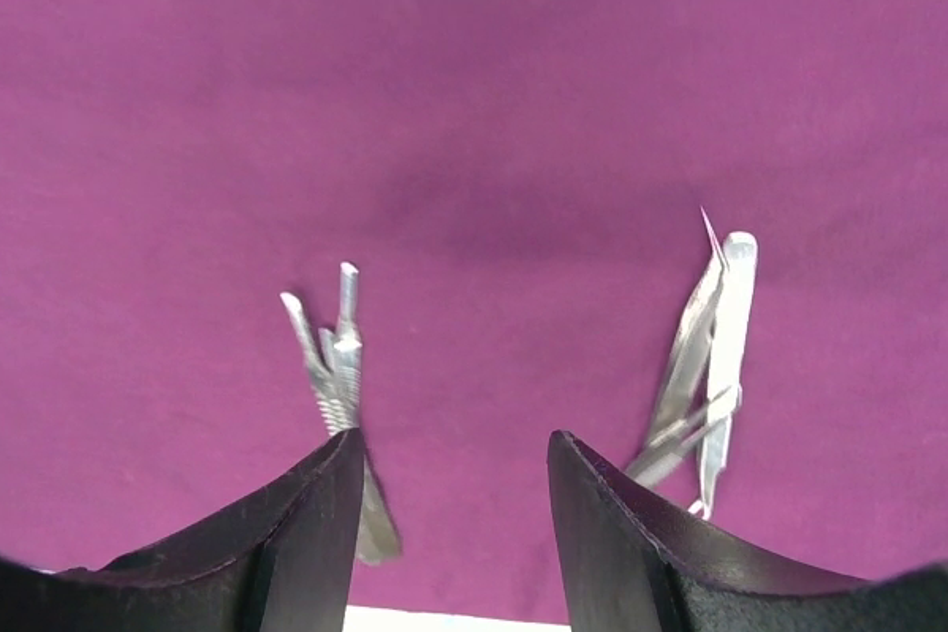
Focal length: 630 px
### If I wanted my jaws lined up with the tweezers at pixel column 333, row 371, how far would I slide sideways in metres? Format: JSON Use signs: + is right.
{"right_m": -0.048}

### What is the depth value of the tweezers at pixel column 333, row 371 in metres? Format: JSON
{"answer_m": 0.240}

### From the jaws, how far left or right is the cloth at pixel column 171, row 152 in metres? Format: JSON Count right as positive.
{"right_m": -0.096}

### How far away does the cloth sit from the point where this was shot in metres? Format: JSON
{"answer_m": 0.208}

